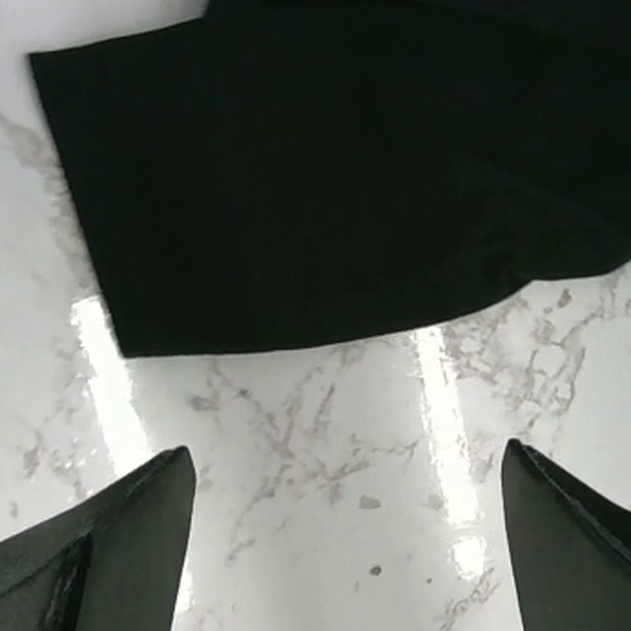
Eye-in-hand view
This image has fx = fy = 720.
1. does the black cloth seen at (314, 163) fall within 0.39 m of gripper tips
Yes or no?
Yes
